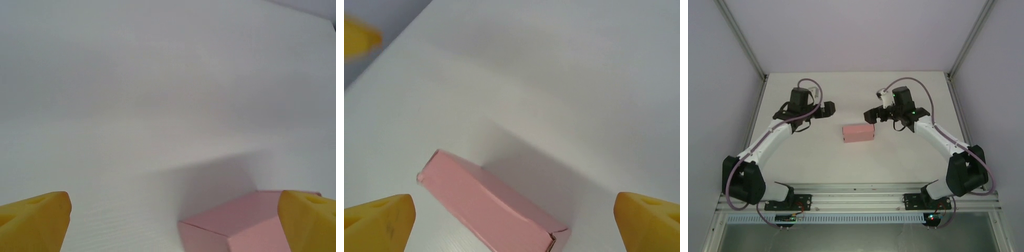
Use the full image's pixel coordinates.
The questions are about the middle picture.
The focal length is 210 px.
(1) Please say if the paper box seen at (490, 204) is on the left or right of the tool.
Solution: left
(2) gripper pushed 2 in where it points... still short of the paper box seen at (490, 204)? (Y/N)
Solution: Y
